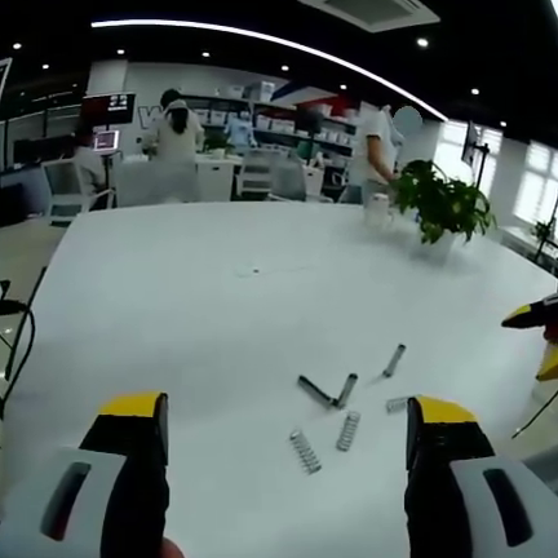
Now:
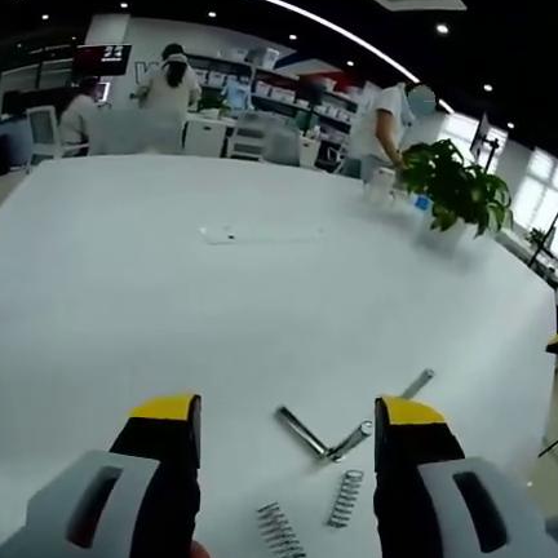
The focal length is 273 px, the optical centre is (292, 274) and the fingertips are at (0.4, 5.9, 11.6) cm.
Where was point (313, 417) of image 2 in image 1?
[323, 379]
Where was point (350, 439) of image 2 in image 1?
[346, 389]
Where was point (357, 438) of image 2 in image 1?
[349, 387]
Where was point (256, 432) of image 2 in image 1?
[285, 392]
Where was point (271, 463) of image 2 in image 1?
[295, 411]
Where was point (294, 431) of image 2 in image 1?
[310, 391]
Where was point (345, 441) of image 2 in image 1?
[343, 391]
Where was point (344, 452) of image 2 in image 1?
[345, 401]
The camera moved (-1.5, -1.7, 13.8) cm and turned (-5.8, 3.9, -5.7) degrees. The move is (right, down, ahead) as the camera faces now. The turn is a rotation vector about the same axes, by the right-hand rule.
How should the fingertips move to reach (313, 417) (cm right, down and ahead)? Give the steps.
In image 1: (323, 379)
Lens distortion: large, but it has little effect on this depth
With the camera's turn undone = (323, 379) rotated by (5.8, -3.9, 5.7) degrees = (295, 350)
Parallax in y = 350 - 417 = -67 px
Pixels from centre = 350 - 274 = 76 px
Depth = (focal length * move down - pixels from centre * move ahead) / parallax = (273 * (-1.7) - 76 * 13.8) / (-67) = (-464.1 - 1048.8) / (-67) = -1512.9 / (-67) = 22.6 cm
Right of the camera: about 1.9 cm
Down from the camera: about 13.2 cm
From the fingertips = (right, down, depth) - fingertips = (1.9, 13.2, 22.6) - (0.4, 5.9, 11.6) = (1.5, 7.3, 11.0) cm
Between the fingers? no
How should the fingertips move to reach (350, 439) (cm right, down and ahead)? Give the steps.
In image 1: (346, 389)
Lens distortion: too large to triangulate
Depth: about 17.4 cm
Right of the camera: about 4.3 cm
Down from the camera: about 12.3 cm
From the fingertips = (right, down, depth) - fingertips = (4.3, 12.3, 17.4) - (0.4, 5.9, 11.6) = (3.9, 6.4, 5.8) cm
Between the fingers? no
